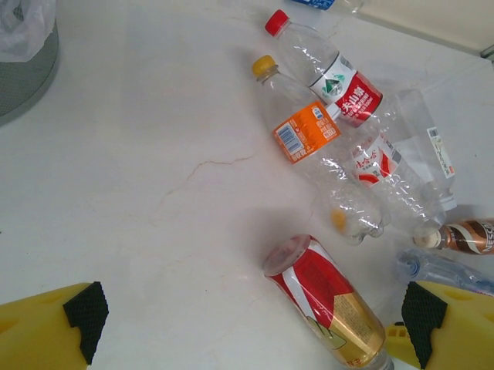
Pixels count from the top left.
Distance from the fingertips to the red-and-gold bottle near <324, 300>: 232 millimetres.
